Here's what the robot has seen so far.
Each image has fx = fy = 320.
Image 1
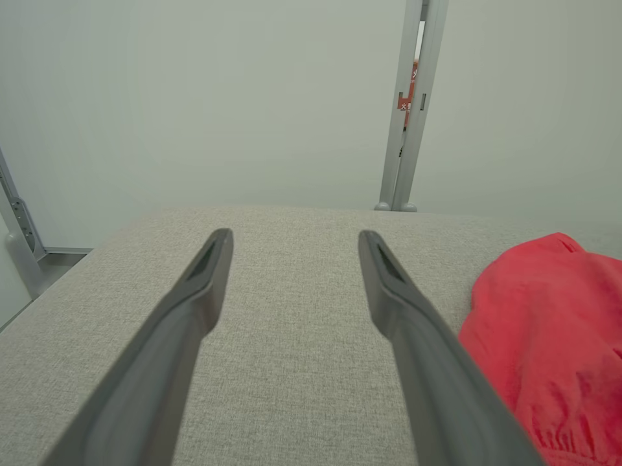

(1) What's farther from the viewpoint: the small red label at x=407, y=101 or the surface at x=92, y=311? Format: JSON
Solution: {"answer": "small red label at x=407, y=101"}
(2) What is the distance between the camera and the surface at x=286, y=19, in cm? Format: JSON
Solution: {"answer_cm": 60.8}
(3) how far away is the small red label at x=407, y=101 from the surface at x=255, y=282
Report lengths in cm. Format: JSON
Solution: {"answer_cm": 57.1}
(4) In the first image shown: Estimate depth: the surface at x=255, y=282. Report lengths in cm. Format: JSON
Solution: {"answer_cm": 31.3}
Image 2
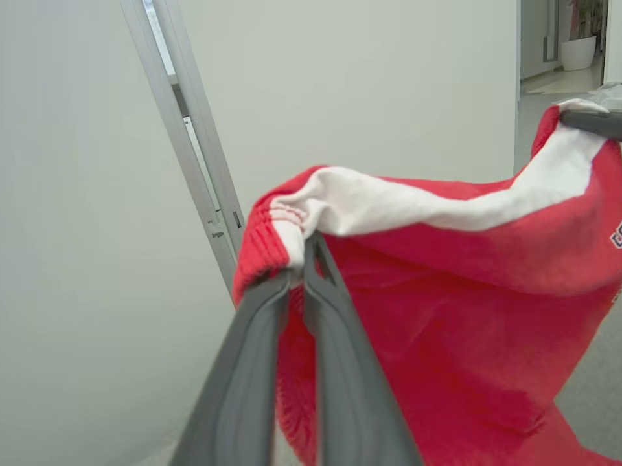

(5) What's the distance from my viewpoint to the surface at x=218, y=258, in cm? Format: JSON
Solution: {"answer_cm": 60.9}
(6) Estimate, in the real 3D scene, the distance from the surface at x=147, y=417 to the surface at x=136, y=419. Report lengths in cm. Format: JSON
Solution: {"answer_cm": 2.1}
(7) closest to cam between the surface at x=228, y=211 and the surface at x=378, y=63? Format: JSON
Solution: {"answer": "surface at x=228, y=211"}
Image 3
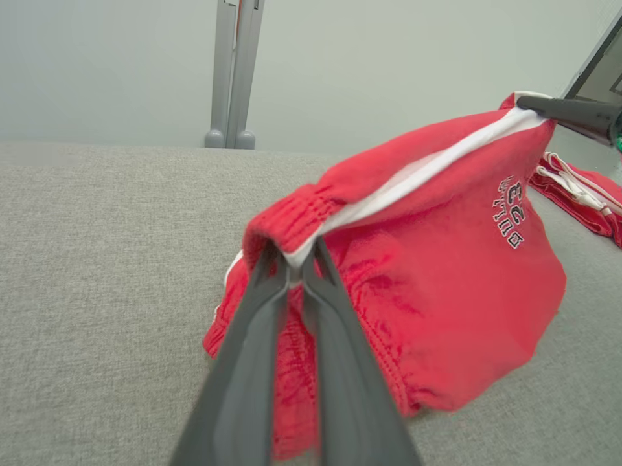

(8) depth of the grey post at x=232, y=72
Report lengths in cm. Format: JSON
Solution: {"answer_cm": 56.9}
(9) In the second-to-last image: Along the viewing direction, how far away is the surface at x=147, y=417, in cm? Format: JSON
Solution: {"answer_cm": 60.6}
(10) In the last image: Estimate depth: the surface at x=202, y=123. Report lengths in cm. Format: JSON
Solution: {"answer_cm": 61.0}
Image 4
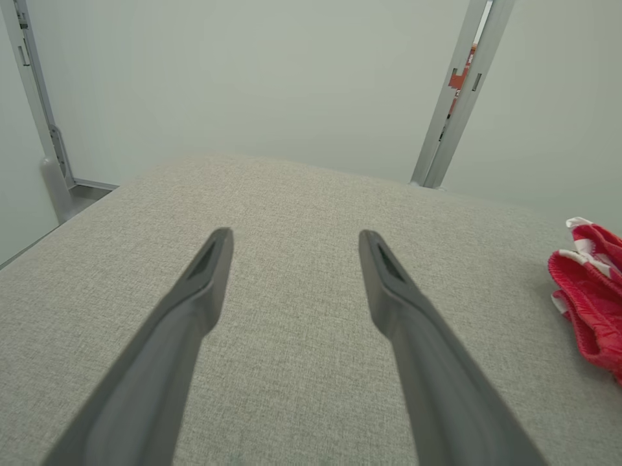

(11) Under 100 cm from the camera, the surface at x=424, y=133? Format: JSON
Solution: {"answer": true}
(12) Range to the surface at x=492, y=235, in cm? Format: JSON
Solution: {"answer_cm": 36.1}
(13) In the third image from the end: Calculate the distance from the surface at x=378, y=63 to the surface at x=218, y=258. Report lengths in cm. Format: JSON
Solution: {"answer_cm": 54.0}
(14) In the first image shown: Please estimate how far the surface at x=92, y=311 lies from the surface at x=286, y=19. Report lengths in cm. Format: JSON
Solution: {"answer_cm": 61.9}
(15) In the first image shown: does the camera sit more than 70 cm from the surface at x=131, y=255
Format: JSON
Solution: {"answer": false}
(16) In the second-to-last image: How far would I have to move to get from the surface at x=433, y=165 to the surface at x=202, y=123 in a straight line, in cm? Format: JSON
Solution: {"answer_cm": 55.5}
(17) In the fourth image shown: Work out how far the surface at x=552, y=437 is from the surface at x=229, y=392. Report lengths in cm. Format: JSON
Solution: {"answer_cm": 19.4}
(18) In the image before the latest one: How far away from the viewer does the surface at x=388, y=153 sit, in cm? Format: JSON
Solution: {"answer_cm": 14.6}
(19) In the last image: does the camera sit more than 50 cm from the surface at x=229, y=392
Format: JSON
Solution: {"answer": false}
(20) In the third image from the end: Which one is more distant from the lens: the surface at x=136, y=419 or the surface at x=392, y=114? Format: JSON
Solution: {"answer": "surface at x=392, y=114"}
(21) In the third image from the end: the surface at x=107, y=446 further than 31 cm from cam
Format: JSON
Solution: {"answer": true}
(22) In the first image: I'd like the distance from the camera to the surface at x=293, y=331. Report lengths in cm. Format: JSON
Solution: {"answer_cm": 26.2}
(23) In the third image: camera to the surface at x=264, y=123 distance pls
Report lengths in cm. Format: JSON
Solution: {"answer_cm": 66.2}
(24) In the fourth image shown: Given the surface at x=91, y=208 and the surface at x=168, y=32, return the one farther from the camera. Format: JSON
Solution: {"answer": "surface at x=168, y=32"}
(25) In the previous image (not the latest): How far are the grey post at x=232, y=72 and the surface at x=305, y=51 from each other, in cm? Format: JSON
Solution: {"answer_cm": 14.4}
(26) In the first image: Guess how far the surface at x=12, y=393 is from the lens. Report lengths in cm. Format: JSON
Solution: {"answer_cm": 21.0}
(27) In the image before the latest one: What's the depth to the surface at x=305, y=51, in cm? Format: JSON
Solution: {"answer_cm": 58.9}
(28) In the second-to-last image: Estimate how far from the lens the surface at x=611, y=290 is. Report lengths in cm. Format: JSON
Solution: {"answer_cm": 31.7}
